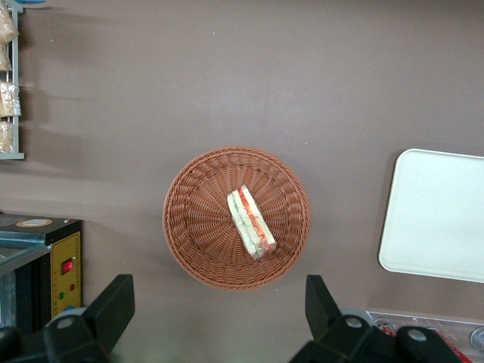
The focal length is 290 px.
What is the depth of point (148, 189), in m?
0.636
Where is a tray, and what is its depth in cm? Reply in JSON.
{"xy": [435, 218], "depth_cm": 61.7}
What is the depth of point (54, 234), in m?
0.564
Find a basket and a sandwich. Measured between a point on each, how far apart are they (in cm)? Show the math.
Basket: at (188, 227), depth ≈ 62.9 cm
Sandwich: at (250, 223), depth ≈ 53.3 cm
Offset in the image plane ≈ 13.2 cm
Depth offset = 62.9 - 53.3 = 9.6 cm
Distance = √(offset in the image plane² + depth offset²) = √(13.2² + 9.6²) = 16.3 cm
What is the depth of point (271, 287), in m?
0.653
